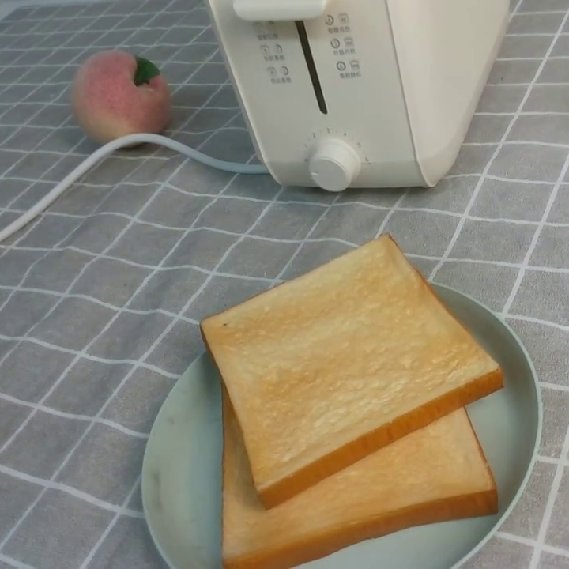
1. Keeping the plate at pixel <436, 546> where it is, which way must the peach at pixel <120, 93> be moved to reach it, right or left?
right
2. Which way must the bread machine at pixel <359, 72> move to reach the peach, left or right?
left
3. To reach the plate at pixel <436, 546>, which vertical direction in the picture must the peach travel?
down
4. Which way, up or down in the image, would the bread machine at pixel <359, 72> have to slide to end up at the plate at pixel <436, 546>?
down
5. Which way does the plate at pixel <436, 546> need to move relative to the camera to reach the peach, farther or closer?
farther
